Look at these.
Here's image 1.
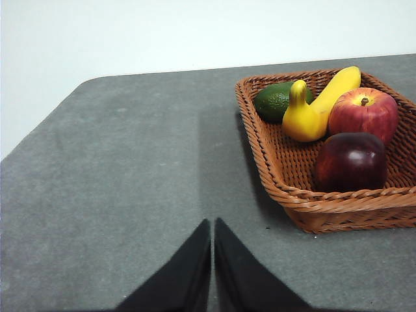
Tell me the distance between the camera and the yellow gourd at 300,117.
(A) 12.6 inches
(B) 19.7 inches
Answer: A
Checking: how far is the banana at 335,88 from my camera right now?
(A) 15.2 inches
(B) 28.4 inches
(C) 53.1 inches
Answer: A
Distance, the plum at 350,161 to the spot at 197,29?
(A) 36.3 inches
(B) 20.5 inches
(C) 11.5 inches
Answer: B
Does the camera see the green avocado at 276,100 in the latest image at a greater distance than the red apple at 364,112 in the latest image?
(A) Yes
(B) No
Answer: A
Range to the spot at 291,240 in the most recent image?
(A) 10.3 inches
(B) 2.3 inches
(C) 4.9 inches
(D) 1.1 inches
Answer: A
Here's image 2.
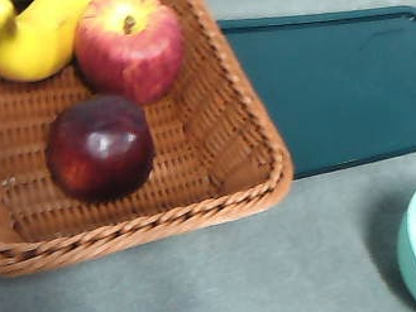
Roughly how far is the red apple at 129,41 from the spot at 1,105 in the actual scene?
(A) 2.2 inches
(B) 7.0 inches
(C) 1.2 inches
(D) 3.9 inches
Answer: D
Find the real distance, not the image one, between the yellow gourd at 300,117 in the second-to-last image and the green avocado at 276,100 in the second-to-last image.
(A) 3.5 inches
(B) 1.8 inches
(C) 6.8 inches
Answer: A
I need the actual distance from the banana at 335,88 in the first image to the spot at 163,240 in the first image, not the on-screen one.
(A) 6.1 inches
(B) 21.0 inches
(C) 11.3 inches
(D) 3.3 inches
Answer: C
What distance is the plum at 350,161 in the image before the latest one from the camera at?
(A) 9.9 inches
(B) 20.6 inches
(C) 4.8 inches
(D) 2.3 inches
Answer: A
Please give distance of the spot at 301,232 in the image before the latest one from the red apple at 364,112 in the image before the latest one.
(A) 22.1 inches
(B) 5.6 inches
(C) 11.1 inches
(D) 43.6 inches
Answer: B
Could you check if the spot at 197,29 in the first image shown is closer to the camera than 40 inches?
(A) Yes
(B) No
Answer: A
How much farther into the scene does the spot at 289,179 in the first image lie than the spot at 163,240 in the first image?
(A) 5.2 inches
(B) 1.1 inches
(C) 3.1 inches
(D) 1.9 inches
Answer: D
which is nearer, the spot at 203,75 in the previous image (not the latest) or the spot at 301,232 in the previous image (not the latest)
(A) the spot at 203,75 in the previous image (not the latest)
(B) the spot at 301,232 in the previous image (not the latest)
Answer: B
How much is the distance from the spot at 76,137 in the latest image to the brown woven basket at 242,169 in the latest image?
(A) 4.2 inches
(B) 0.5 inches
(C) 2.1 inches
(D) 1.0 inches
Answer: A
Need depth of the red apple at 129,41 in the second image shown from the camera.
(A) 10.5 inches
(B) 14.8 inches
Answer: B
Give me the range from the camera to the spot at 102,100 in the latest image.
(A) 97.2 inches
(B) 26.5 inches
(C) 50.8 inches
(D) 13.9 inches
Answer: D
